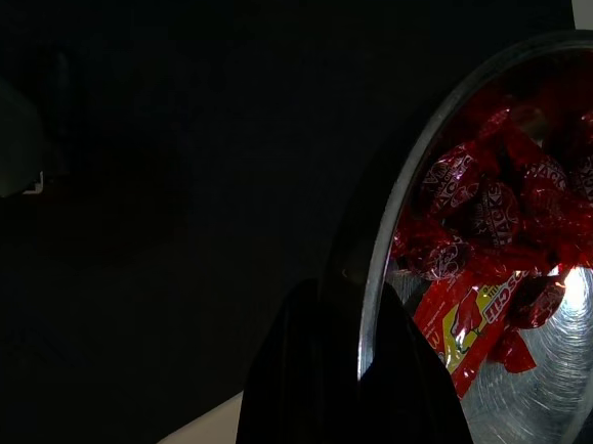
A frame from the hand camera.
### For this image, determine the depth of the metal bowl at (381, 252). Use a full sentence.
The range from the camera to the metal bowl at (381, 252) is 0.080 meters.

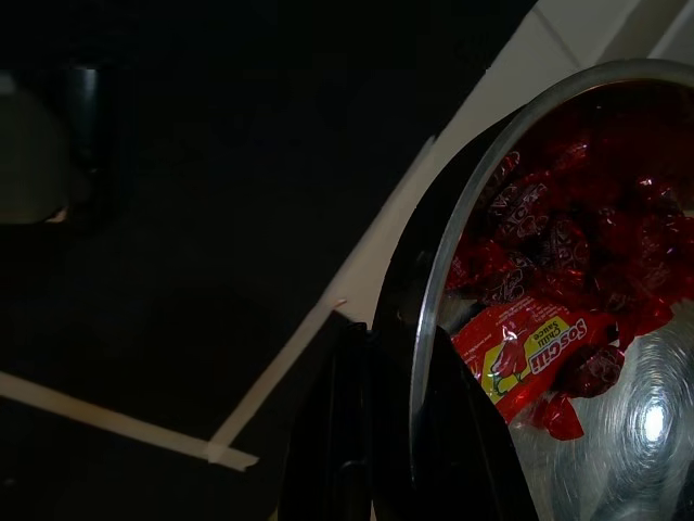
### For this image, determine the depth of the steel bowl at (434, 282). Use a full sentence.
The range from the camera to the steel bowl at (434, 282) is 0.085 meters.

